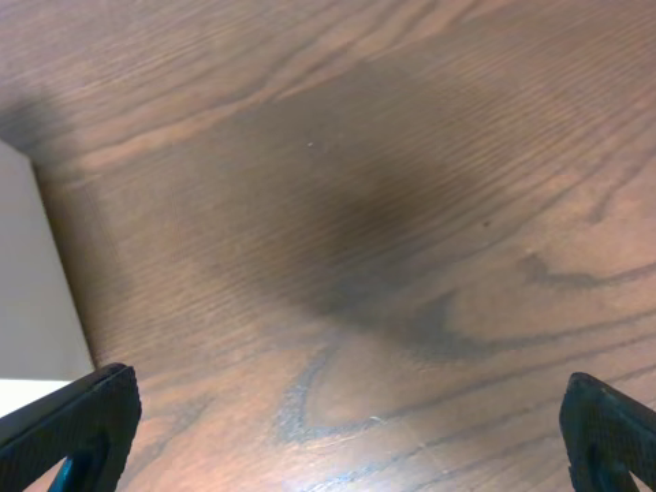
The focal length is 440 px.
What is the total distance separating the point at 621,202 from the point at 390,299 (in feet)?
0.516

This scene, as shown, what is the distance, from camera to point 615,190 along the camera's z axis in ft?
0.892

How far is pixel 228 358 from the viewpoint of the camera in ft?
0.888

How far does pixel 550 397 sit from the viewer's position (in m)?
0.240

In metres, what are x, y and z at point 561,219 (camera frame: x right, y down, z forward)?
(0.146, -0.017, 0.271)

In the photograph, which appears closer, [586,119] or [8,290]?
[8,290]

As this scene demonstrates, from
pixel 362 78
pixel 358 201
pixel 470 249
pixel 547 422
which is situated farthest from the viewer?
pixel 362 78

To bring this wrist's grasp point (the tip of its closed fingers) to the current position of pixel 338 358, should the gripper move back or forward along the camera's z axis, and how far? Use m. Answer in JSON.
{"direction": "forward", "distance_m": 0.167}

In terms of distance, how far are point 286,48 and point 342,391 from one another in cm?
25.5

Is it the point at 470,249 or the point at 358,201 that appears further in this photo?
the point at 358,201

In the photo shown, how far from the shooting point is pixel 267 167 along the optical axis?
31.1 cm

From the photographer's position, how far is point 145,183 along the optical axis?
1.046 feet

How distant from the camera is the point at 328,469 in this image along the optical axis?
24.4 cm

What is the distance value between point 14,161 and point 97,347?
0.147 m

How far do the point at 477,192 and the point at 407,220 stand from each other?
0.162 ft

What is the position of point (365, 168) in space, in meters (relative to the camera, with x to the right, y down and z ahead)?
(0.026, -0.052, 0.300)

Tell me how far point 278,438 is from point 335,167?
174 mm

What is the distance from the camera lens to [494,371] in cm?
24.8

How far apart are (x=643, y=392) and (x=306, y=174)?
237 millimetres

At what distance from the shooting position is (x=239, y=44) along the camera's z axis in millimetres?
349

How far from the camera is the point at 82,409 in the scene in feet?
0.259

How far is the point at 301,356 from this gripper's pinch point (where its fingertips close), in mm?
175

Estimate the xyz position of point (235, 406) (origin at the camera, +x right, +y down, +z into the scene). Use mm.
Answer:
(-54, 94, 261)

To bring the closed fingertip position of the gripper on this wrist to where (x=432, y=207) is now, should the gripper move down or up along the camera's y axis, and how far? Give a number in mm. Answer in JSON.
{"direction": "up", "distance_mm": 60}

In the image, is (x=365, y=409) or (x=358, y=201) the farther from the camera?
(x=358, y=201)

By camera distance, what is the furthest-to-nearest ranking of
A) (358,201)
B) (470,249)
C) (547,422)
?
(358,201) → (470,249) → (547,422)

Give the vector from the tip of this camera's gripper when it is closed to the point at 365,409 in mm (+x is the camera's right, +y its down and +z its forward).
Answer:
(18, 58, 156)
